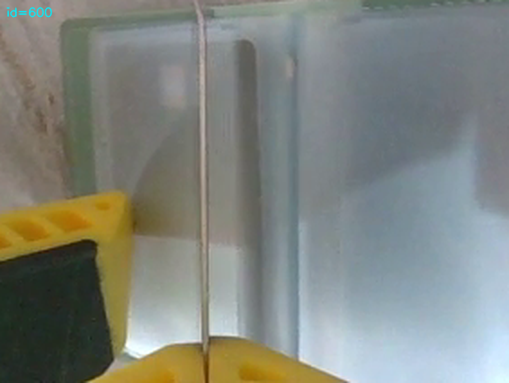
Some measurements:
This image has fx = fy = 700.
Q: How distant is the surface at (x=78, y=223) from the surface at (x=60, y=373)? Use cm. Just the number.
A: 3.6
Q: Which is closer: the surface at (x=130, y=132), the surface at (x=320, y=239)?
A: surface at (x=320, y=239)
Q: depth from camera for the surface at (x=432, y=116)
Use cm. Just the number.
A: 14.2
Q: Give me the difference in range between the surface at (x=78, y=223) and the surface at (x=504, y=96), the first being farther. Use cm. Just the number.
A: 4.3
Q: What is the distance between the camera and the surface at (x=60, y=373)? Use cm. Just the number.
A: 16.5
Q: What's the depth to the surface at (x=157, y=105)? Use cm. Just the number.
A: 18.8
